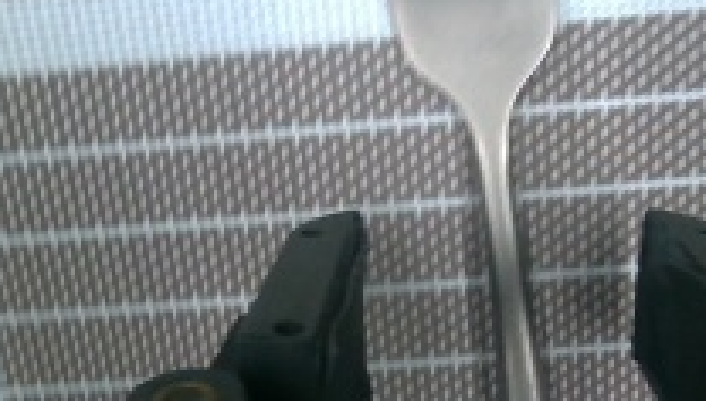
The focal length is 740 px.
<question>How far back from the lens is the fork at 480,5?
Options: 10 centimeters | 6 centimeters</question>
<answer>10 centimeters</answer>
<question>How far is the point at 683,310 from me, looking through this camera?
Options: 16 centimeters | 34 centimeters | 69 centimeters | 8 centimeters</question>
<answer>8 centimeters</answer>
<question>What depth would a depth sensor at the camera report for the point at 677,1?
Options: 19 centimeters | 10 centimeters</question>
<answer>10 centimeters</answer>
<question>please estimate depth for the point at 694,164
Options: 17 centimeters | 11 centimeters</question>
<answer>11 centimeters</answer>
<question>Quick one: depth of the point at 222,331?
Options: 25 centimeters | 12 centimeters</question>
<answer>12 centimeters</answer>
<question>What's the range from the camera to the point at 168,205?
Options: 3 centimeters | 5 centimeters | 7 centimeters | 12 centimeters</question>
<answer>12 centimeters</answer>
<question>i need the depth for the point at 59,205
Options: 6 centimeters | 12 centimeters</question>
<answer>12 centimeters</answer>
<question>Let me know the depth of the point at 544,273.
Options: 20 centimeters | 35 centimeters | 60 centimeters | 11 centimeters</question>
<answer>11 centimeters</answer>
